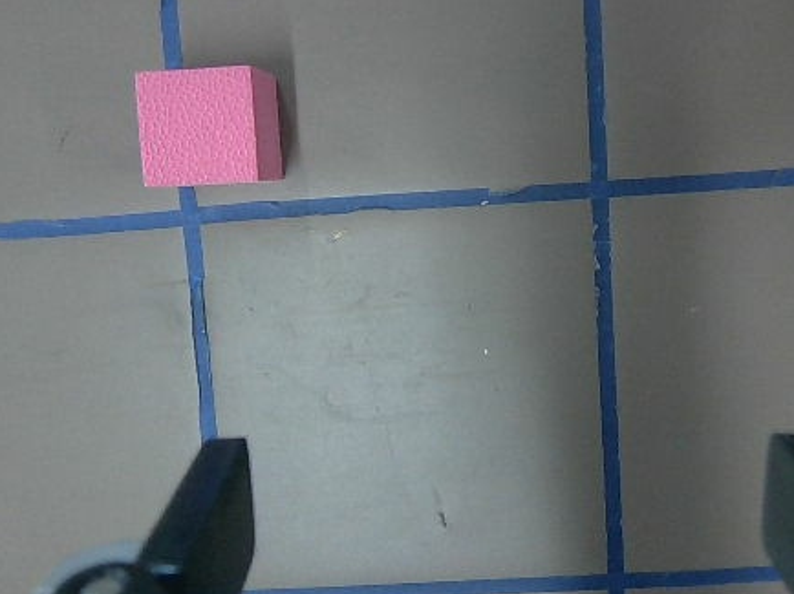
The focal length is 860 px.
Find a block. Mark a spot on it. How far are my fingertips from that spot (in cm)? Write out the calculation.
Where the fingertips would meet: at (508, 449), depth: about 15.9 cm
Block: at (209, 130), depth: about 43.4 cm
Ahead = object depth - fingertip depth = 43.4 - 15.9 = 27.5 cm
Right of the fingertips: about -13.2 cm
Down from the fingertips: about -9.5 cm
Distance = sqrt(ahead^2 + right^2 + down^2) = sqrt(27.5^2 + (-13.2)^2 + (-9.5)^2) = 31.9 cm
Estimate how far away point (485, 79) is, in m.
0.486
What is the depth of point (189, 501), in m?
0.119
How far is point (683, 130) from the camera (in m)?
0.485
